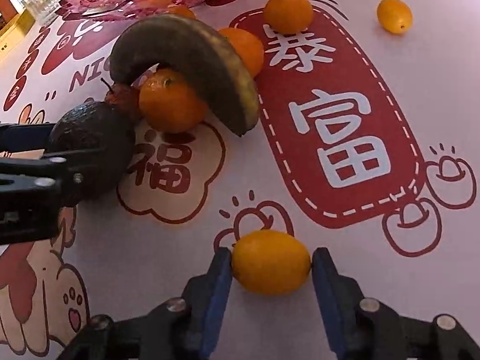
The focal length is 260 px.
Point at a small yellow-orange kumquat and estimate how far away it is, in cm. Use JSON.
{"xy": [271, 262], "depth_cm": 10.6}
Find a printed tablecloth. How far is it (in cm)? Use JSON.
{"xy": [465, 82], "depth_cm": 17.0}
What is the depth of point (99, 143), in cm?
12.6
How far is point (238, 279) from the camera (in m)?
0.114
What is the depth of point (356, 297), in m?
0.083
